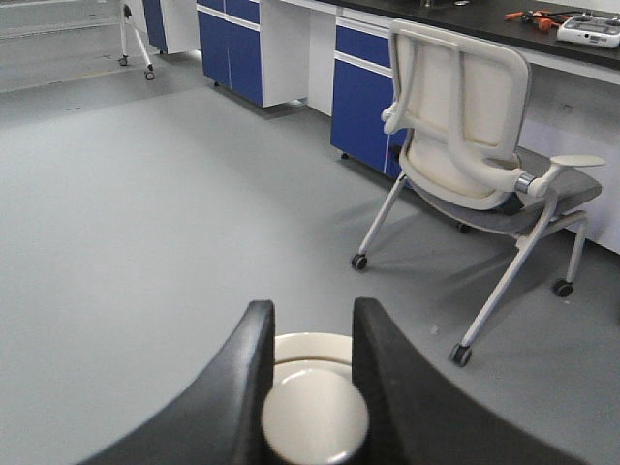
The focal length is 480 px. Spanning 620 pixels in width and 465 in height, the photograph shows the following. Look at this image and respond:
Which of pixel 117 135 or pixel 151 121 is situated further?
pixel 151 121

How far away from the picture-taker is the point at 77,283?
1.647m

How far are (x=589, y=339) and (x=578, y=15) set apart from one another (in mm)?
1085

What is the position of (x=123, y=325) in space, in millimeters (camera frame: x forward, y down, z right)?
(1479, 337, -571)

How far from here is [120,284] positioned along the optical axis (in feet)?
5.399

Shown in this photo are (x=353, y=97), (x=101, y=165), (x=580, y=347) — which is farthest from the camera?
(x=101, y=165)

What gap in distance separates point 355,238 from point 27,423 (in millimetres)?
1202

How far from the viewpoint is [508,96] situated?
103.6 cm

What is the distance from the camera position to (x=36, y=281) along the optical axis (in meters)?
1.649

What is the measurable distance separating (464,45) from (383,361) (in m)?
1.073

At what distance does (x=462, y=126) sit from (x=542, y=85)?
0.870 metres

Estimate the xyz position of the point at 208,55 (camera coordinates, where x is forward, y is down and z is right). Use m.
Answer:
(3.292, -1.101, -0.690)

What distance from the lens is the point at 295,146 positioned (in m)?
2.651

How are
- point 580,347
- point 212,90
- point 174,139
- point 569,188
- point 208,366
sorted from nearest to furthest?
point 208,366, point 569,188, point 580,347, point 174,139, point 212,90

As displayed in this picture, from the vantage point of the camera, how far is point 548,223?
54.00 inches

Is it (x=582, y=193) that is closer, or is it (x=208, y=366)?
(x=208, y=366)

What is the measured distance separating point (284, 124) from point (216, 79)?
28.42 inches

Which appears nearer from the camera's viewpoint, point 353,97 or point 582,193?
point 582,193

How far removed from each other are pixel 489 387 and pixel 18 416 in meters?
1.223

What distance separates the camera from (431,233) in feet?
6.341

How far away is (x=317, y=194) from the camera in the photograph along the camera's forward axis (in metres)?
2.201

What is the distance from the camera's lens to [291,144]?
8.777 ft

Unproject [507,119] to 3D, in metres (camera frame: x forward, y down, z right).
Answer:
(1.073, -0.216, 0.439)
